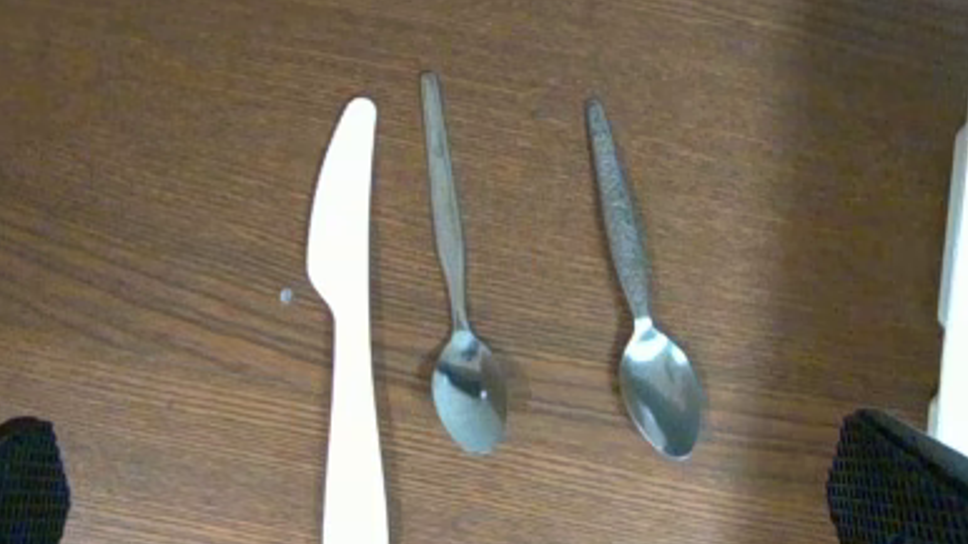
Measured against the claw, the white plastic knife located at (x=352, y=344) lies left.
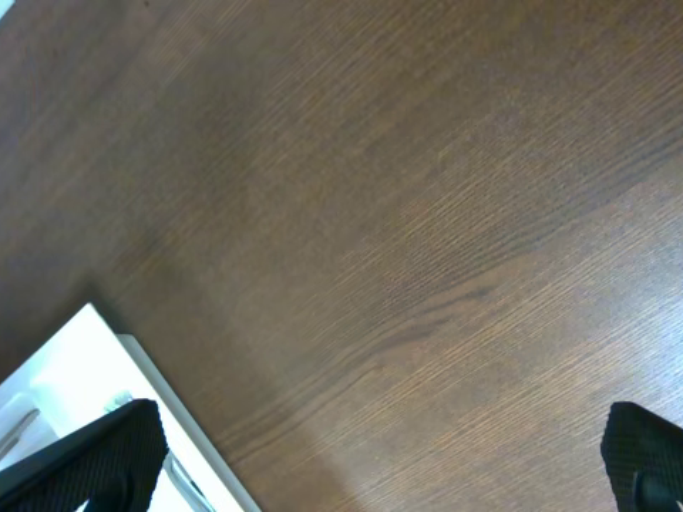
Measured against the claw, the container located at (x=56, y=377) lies left.
